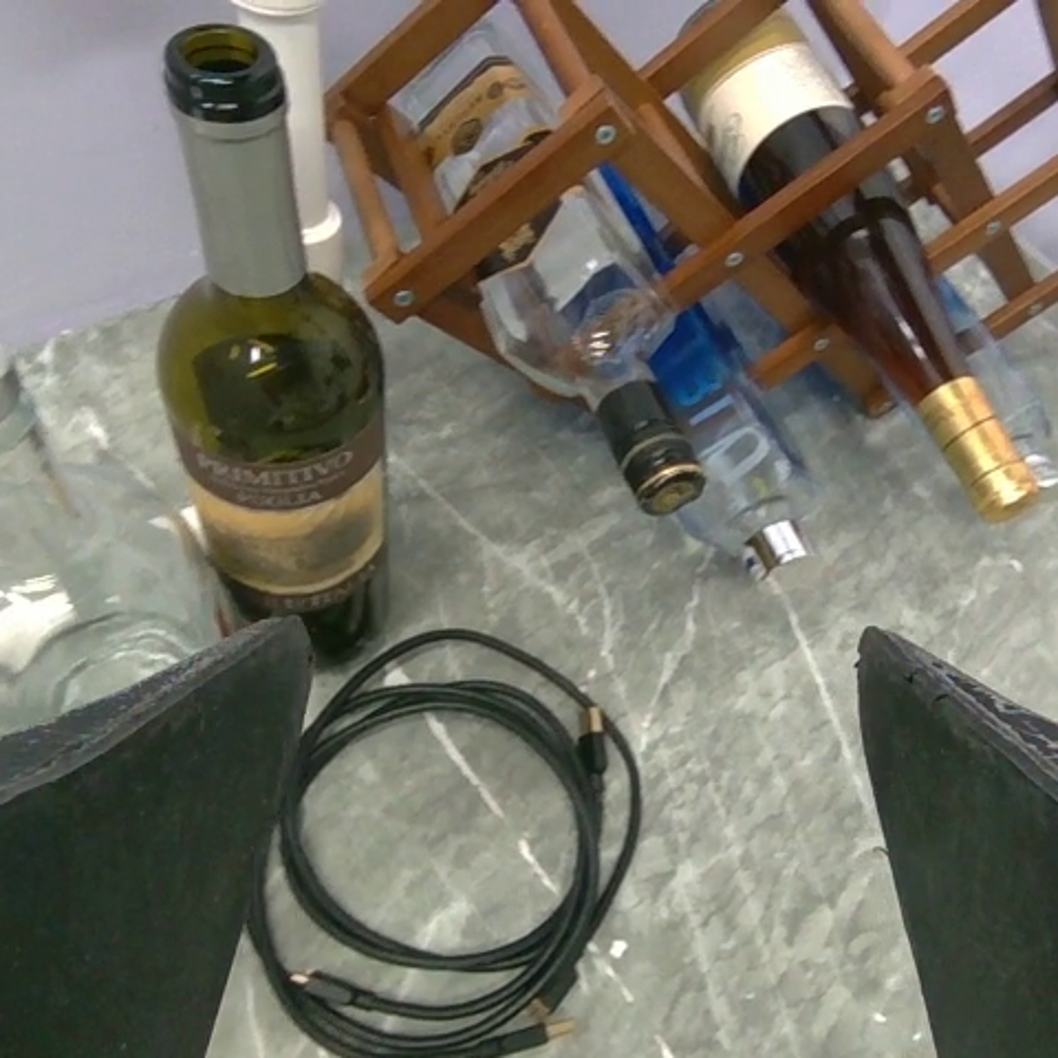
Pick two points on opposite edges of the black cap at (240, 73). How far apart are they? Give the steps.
Physical size ≈ 2.7 cm
Edge pixels: (166, 73), (281, 73)
Apparent size = 281 - 166 = 115 px
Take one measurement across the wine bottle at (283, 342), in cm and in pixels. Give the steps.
Physical size ≈ 6.8 cm
Edge pixels: (158, 346), (376, 340)
Apparent size = sqrt((376 - 158)^2 + (346 - 340)^2) = 218 px
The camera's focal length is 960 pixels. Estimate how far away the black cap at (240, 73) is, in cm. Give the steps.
Depth = focal length * physical size / apparent size = 960 * 2.7 / 115 = 22.5 cm
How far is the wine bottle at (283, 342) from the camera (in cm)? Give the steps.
Depth = focal length * physical size / apparent size = 960 * 6.8 / 218 = 29.9 cm
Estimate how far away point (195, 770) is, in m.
0.109
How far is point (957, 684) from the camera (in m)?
0.113
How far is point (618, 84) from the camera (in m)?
0.470
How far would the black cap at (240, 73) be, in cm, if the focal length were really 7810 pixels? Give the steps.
Depth = focal length * physical size / apparent size = 7810 * 2.7 / 115 = 183.4 cm
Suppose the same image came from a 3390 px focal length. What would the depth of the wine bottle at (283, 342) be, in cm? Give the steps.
Depth = focal length * physical size / apparent size = 3390 * 6.8 / 218 = 105.7 cm
